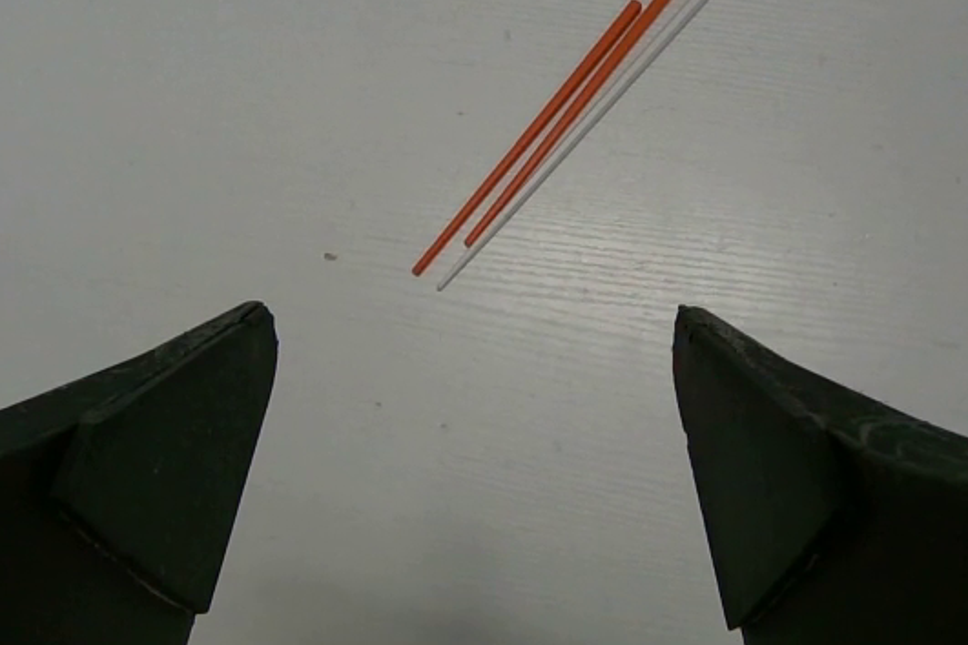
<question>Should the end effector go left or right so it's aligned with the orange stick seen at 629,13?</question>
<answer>Right.</answer>
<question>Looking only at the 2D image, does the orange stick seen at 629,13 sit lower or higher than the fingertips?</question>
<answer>Higher.</answer>
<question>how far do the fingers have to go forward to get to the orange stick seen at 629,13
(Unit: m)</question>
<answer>0.257 meters.</answer>
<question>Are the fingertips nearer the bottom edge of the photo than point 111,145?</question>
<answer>Yes.</answer>
